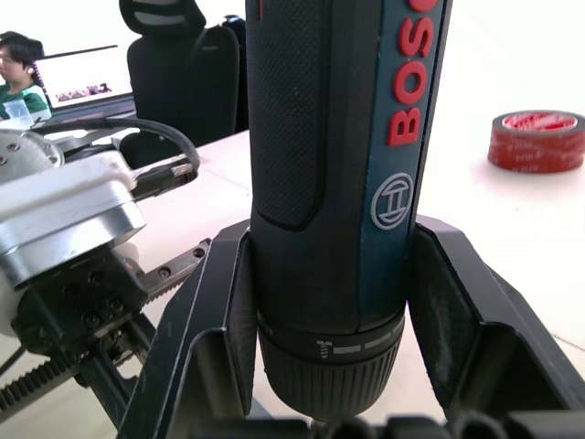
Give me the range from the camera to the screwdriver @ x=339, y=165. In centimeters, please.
about 6.4 cm

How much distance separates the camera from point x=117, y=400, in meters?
about 0.126 m

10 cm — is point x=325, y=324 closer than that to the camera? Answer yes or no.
yes

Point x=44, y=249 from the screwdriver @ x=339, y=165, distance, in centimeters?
about 8.7 cm

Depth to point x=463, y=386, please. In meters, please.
about 0.063 m

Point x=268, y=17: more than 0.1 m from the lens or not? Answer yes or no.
no

